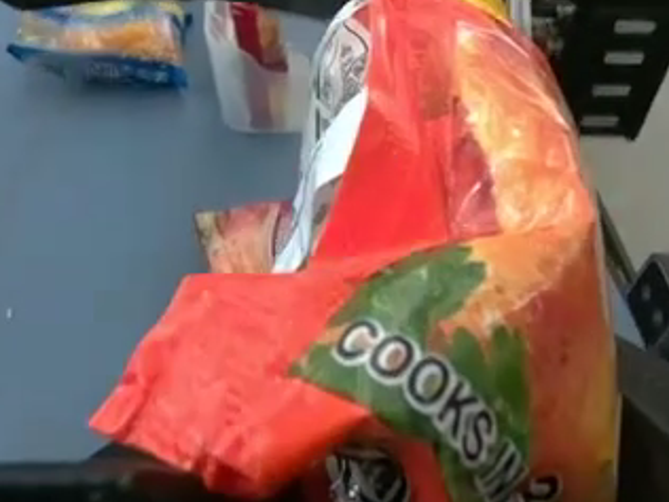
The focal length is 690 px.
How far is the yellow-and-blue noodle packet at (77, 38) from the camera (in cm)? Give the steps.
Actual size ≈ 12.1 cm
Edges: (16, 36), (183, 42)
Size in the image = √((183 - 16)² + (42 - 36)²) = 167 px
Distance = focal length · actual size / size in the image = 690 · 12.1 / 167 = 50.0 cm
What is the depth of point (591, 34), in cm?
73.3
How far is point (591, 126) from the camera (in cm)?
80.2
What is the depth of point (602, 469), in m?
0.07
